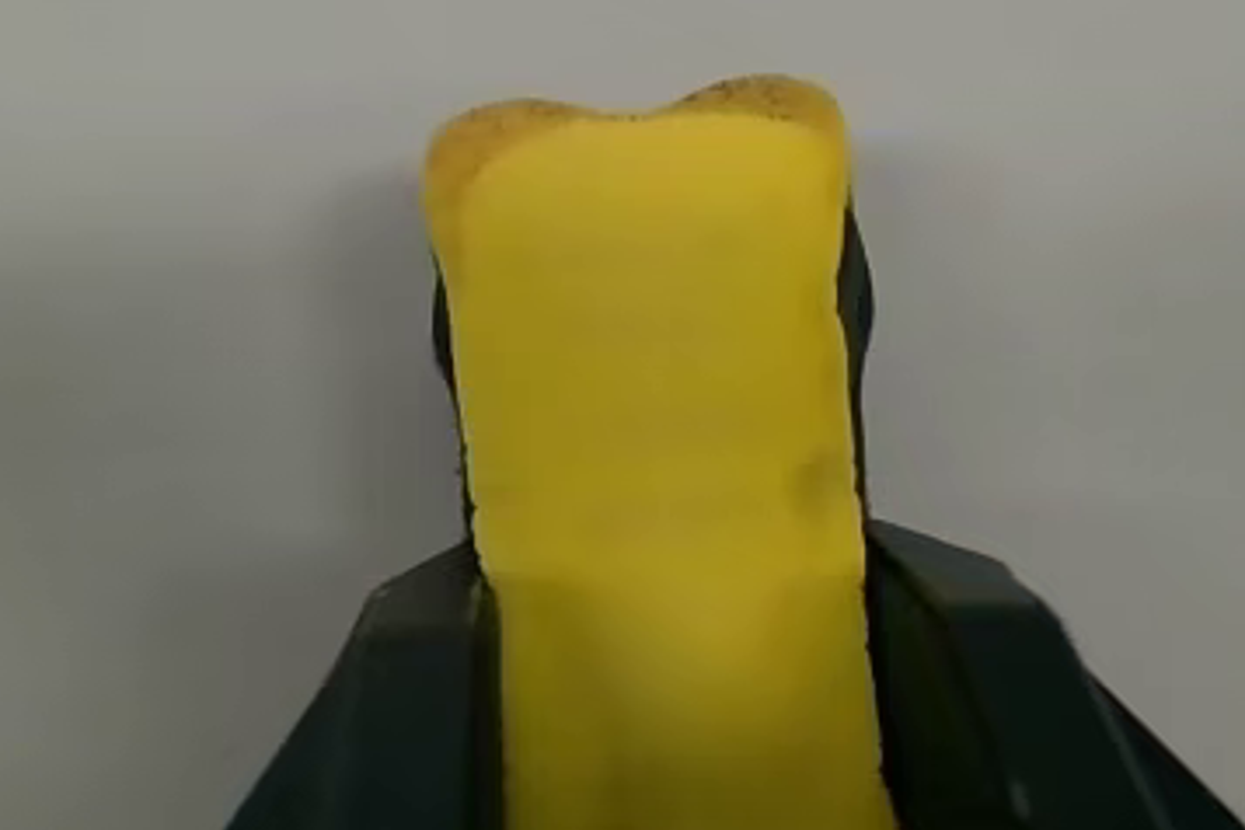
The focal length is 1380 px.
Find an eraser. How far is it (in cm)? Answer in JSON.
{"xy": [664, 570], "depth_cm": 8.4}
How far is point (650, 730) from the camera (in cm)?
8.1
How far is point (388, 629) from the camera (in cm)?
7.8
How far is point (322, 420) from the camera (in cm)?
11.6
